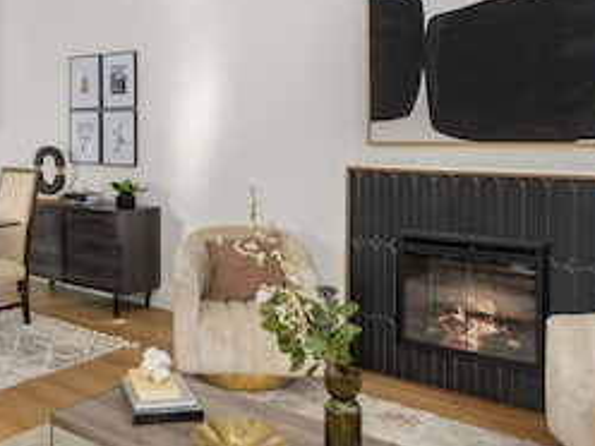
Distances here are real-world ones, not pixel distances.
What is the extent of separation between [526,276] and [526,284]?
36mm

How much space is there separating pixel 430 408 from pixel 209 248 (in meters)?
1.35

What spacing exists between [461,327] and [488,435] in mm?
632

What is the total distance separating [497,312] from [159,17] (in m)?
2.93

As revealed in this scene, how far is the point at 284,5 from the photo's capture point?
4.31 metres

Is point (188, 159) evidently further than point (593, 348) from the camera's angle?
Yes

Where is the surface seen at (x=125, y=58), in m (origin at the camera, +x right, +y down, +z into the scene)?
(-1.31, -1.27, 4.99)

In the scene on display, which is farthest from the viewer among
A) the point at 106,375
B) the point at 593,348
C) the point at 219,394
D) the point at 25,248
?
the point at 25,248

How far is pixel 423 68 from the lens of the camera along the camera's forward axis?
3903mm

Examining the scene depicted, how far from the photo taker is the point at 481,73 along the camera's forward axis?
12.3 feet

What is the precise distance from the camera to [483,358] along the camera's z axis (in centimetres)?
384

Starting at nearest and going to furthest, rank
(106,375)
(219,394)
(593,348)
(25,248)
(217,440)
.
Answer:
1. (217,440)
2. (219,394)
3. (593,348)
4. (106,375)
5. (25,248)

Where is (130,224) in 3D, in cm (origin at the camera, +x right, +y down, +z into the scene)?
(-120, 1, 478)

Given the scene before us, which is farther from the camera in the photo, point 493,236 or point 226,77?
point 226,77

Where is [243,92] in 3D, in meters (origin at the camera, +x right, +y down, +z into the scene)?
(-0.37, -0.88, 4.54)

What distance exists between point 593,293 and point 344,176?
135cm

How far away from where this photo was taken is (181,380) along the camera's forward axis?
99.4 inches

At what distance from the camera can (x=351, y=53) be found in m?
4.14

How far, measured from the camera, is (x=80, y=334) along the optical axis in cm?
436

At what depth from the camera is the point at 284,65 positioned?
4367mm

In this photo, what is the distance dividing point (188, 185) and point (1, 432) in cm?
233

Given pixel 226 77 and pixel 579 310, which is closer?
pixel 579 310

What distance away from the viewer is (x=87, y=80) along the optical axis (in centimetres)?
521
